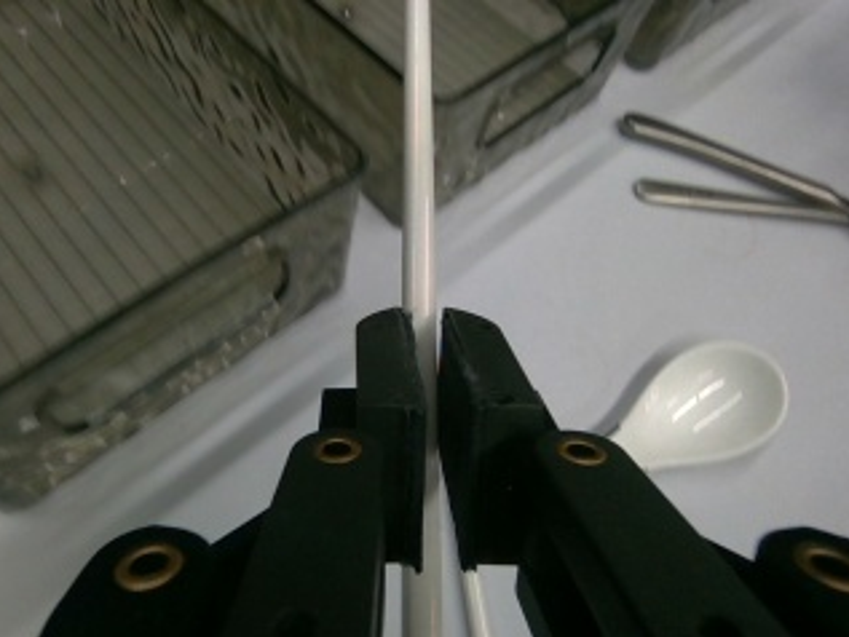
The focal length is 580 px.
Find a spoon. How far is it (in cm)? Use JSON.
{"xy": [705, 416], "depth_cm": 24.3}
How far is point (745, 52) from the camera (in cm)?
34.3
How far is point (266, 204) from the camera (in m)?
0.26
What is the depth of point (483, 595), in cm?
20.6
